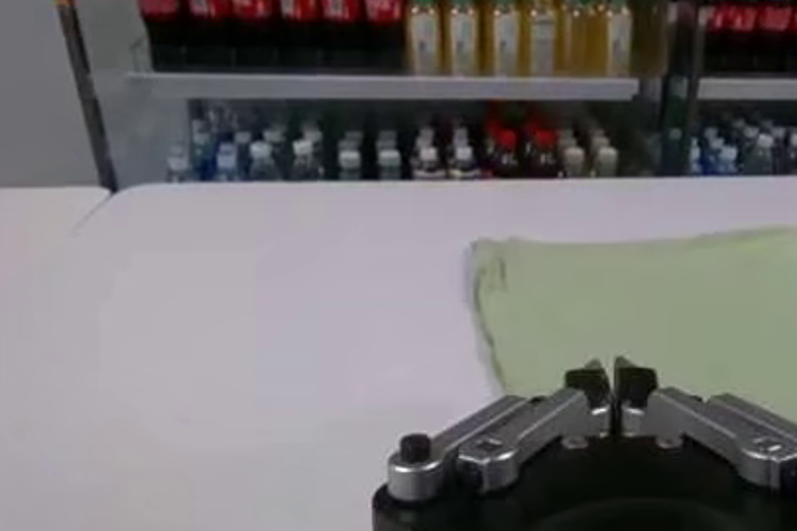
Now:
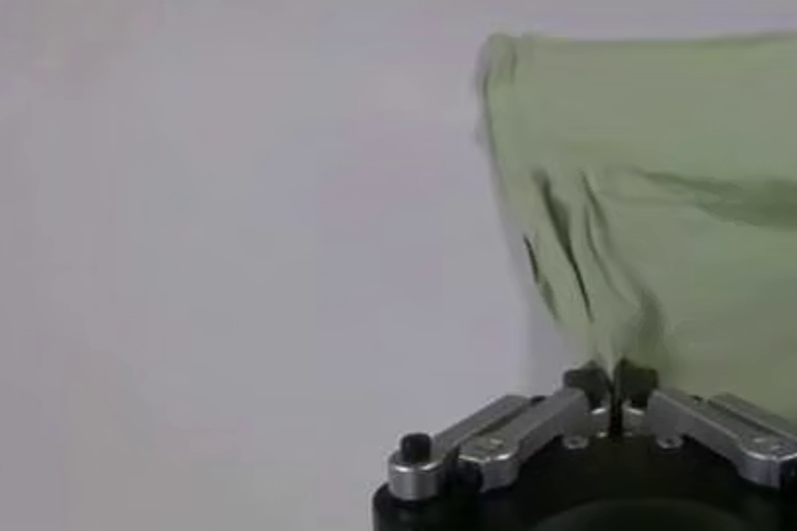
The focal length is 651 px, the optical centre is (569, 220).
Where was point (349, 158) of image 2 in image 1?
[330, 491]
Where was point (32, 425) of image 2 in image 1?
out of view
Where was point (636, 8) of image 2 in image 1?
[663, 245]
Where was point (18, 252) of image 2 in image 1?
out of view
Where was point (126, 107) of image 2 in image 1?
[4, 414]
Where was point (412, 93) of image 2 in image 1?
[412, 374]
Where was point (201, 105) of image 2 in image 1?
[119, 405]
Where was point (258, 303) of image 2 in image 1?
out of view
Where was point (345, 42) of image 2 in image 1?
[322, 299]
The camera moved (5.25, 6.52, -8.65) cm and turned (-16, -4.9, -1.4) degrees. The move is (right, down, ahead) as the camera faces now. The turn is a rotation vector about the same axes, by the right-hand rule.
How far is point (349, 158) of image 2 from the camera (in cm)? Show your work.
Same point in image 1: (330, 491)
Lens distortion: small
Without the rotation = (330, 491) rotated by (16, 4.9, 1.4) degrees = (402, 287)
Disparity in y = 287 - 158 = 129 px
Pixels from centre = 287 - 220 = 67 px
Depth = (focal length * move down - pixels from centre * move ahead) / disparity = (651 * 6.52 - 67 * (-8.65)) / 129 = (4244.52 - (-579.55)) / 129 = 4824.07 / 129 = 37.4 cm
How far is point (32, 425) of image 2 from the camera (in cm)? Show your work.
Same point in image 1: out of view, so can't triangulate
Estimated depth ≈ 24.2 cm
